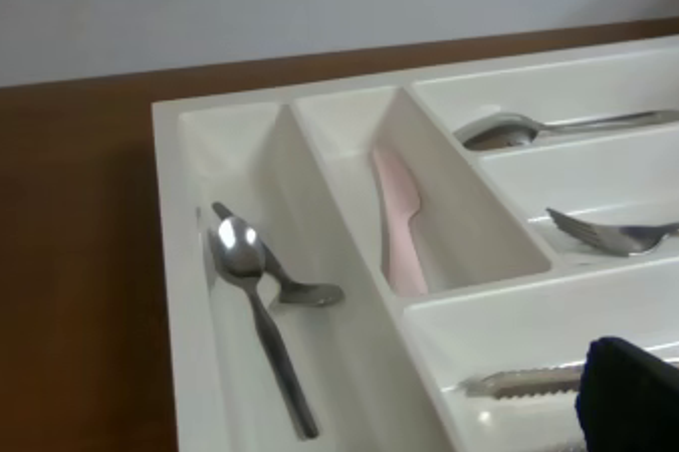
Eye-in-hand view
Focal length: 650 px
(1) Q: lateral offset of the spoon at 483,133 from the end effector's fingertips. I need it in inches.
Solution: 5.8 inches right or so.
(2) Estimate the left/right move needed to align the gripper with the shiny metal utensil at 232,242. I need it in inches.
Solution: That's 1.0 inches left.
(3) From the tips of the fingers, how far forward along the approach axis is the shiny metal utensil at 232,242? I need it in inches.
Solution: I'd say 9.4 inches.
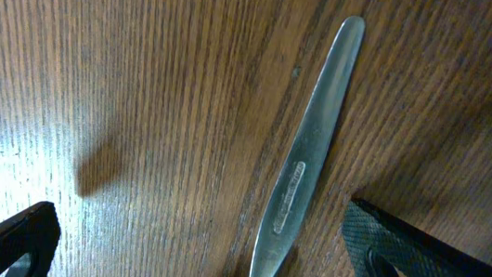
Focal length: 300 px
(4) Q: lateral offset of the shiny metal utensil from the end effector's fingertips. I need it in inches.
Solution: 1.1 inches right or so.
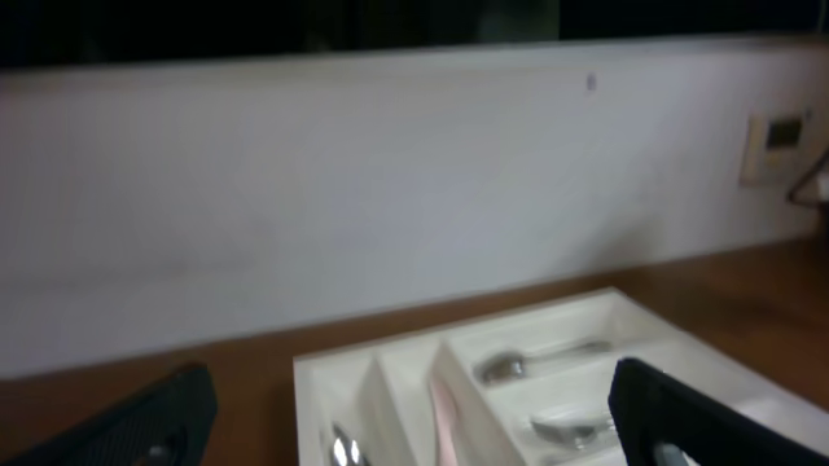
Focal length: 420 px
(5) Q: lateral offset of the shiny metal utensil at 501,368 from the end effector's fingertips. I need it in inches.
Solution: 4.1 inches right or so.
